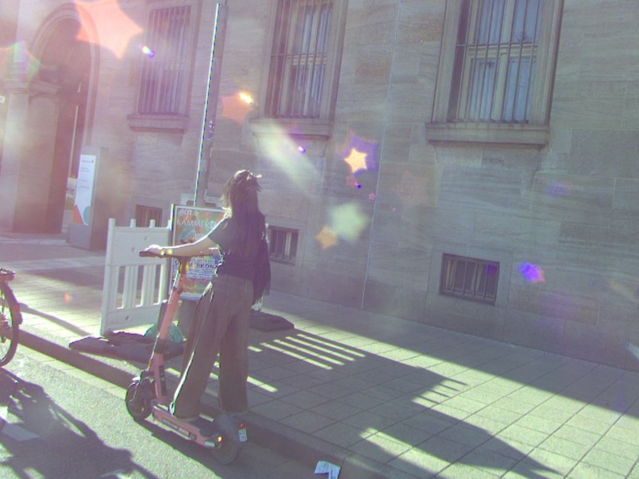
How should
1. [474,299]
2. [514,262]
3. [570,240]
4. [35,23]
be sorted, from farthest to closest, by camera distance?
[35,23] → [474,299] → [514,262] → [570,240]

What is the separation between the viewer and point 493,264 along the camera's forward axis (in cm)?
745

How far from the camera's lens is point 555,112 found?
22.0 feet

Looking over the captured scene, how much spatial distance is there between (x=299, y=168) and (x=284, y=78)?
1.55 m

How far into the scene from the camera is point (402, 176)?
8078 millimetres

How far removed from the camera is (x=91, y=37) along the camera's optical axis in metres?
13.2

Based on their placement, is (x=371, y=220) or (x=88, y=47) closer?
(x=371, y=220)

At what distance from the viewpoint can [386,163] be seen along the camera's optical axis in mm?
8284

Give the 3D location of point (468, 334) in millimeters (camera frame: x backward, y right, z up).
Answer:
(-7299, 1892, -1152)

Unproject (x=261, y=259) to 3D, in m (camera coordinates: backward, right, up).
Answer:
(-4.11, -0.37, -0.13)

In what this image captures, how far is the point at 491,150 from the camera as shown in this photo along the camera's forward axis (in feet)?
23.7

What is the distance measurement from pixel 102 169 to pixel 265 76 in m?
4.15

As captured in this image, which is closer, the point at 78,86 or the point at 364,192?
the point at 364,192

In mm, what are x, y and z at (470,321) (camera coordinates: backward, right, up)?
(-7289, 1911, -994)

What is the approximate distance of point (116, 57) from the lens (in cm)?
1264

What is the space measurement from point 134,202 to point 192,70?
2.71 m

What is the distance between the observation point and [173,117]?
36.9 ft

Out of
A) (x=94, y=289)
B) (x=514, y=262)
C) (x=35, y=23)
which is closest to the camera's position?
(x=514, y=262)

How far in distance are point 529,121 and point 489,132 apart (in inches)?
19.8

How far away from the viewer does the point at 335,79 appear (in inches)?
350

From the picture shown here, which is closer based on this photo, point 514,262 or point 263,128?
point 514,262

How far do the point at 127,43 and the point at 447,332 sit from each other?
8.79 meters

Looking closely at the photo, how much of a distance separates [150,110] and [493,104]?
7155mm
